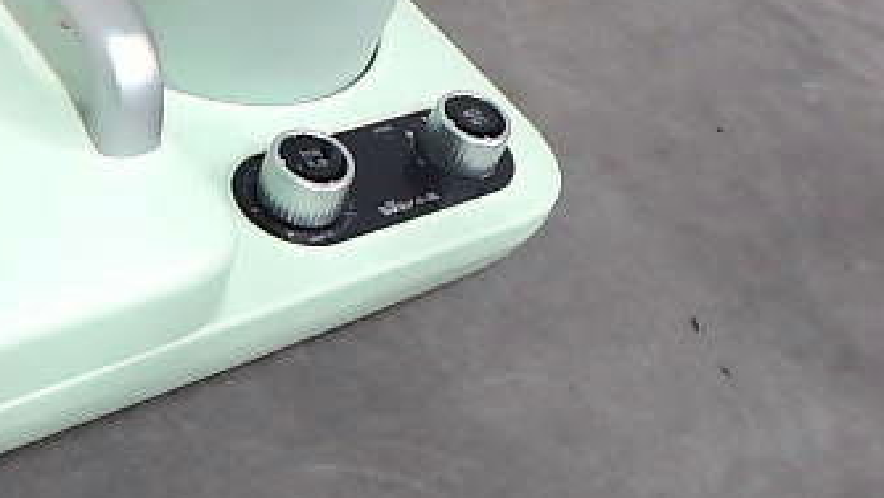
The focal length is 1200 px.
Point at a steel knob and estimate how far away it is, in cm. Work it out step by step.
Location: (305, 181)
Opposite edges: (261, 164), (348, 193)
Size in the image = √((348 - 261)² + (193 - 164)²) = 92 px
Actual size ≈ 3.3 cm
Distance = focal length × actual size / size in the image = 1200 × 3.3 / 92 = 43.0 cm
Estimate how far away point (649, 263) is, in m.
0.574
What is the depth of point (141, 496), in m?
0.413
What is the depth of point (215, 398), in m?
0.449
